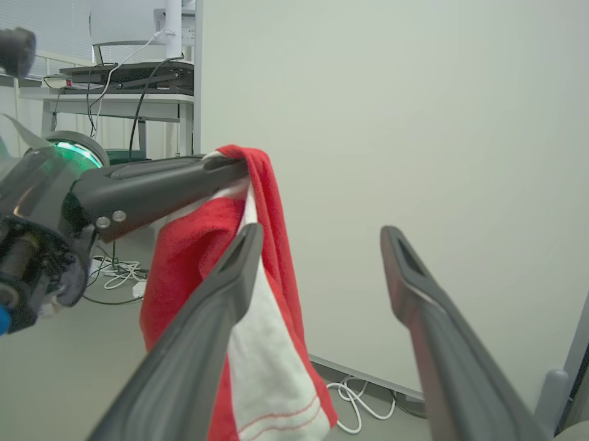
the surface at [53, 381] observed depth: 821 mm
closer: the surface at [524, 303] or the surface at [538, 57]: the surface at [538, 57]
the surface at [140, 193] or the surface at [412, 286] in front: the surface at [412, 286]
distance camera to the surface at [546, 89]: 488 mm
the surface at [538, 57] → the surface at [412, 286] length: 654 mm
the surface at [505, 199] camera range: 556 mm
